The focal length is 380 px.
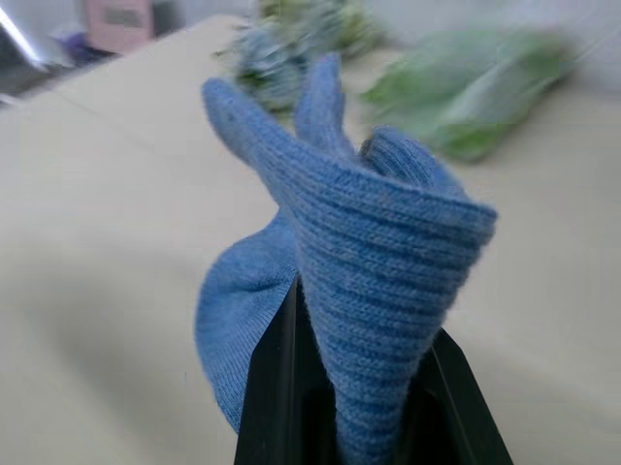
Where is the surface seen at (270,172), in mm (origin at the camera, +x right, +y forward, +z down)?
(-7, 66, -10)

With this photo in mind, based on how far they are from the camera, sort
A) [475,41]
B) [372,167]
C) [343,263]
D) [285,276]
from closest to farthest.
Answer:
[343,263] < [372,167] < [285,276] < [475,41]

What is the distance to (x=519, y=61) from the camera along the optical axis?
36.6cm

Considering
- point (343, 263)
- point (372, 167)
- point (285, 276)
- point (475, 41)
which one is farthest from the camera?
point (475, 41)

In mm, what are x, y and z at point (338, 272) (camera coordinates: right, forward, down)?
(4, 55, 6)

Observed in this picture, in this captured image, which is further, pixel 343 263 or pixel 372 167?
pixel 372 167

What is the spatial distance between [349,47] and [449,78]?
0.215 metres

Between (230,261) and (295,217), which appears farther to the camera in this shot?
(230,261)

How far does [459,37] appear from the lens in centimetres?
39.3

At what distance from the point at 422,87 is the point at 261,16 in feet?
0.853

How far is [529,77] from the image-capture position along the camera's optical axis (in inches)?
15.03

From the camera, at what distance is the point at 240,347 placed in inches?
3.94

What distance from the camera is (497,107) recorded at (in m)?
0.362

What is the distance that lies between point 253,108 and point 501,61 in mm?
373

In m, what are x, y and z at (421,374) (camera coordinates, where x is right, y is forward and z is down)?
(0.018, 0.061, 0.023)

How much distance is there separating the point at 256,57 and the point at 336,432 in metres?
0.425

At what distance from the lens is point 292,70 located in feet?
1.437

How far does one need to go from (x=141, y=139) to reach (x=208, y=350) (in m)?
0.440

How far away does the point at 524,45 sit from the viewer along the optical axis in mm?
372

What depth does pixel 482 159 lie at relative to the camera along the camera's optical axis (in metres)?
0.395

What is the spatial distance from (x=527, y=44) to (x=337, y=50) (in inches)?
9.39

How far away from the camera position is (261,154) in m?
0.067

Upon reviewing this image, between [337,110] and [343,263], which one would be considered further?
[337,110]
